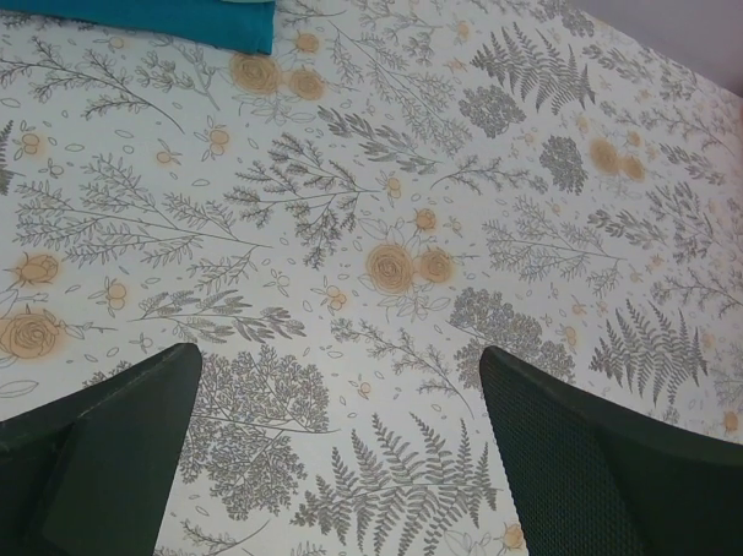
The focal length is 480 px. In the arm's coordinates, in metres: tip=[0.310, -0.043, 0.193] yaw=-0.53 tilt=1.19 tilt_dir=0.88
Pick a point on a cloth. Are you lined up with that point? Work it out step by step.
Cloth: at (229, 25)
Where the gripper would land if lowered vertically: (235, 397)
Error right in the picture: about -0.027 m
Error up in the picture: about 0.256 m
Picture right, in the arm's axes = (cos(yaw), sin(yaw)) = (cos(-0.53), sin(-0.53)) = (0.863, -0.506)
Picture up, in the arm's axes = (-sin(yaw), cos(yaw)) = (0.506, 0.863)
Move = error right * picture right + error up * picture up = -0.027 * (0.863, -0.506) + 0.256 * (0.506, 0.863) = (0.106, 0.235) m
New position = tip + move = (0.310, -0.043) + (0.106, 0.235) = (0.416, 0.192) m
Distance to move = sqrt(0.106^2 + 0.235^2) = 0.258 m
Lined up (within 0.02 m)? 0.258 >= 0.02, so no
